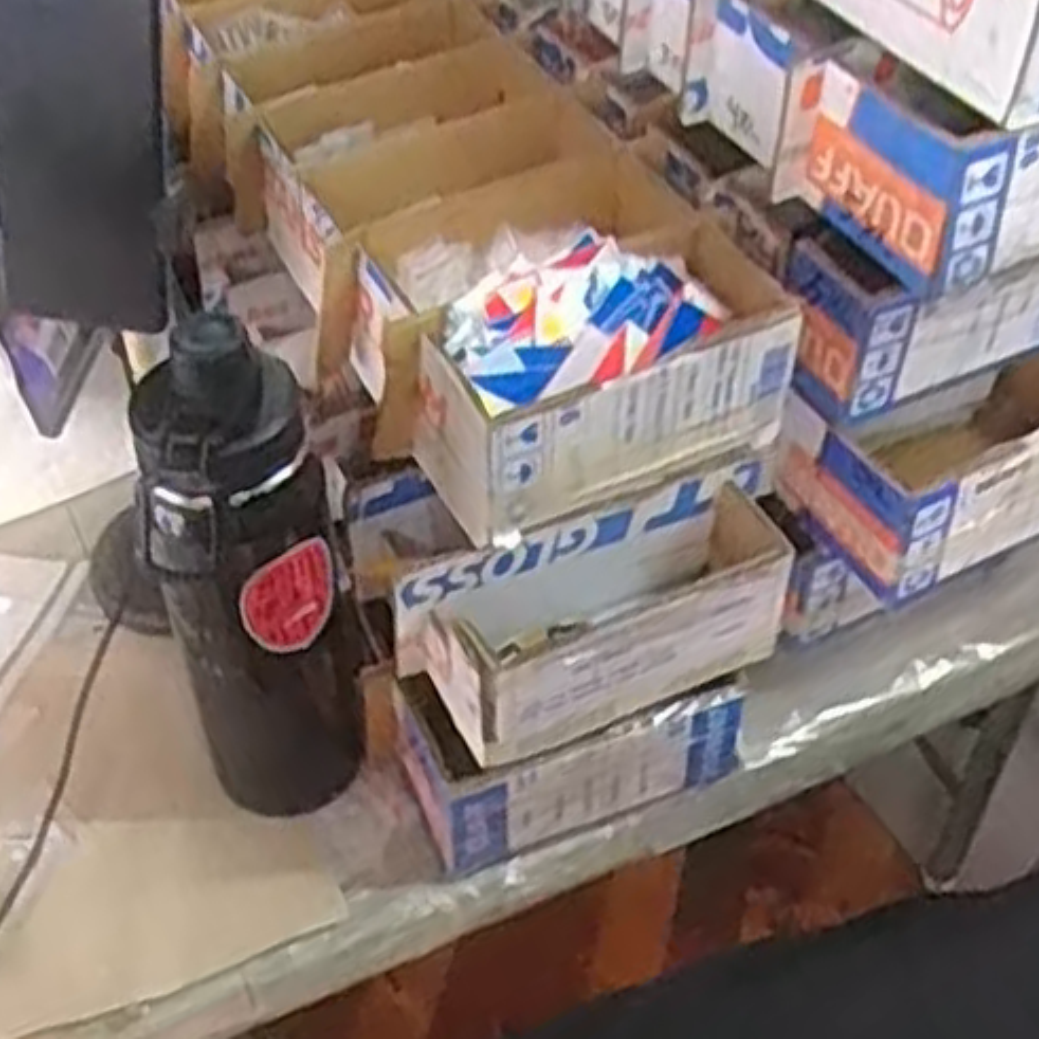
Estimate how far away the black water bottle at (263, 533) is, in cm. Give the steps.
Endpoints: (190, 314), (306, 813)
Real span ≈ 23.1 cm
Span in pixels = sqrt((306 - 190)^2 + (813 - 314)^2) = 512 px
Focal length ≈ 1380 px
Depth = focal length * real span / span in pixels = 1380 * 23.1 / 512 = 62.3 cm
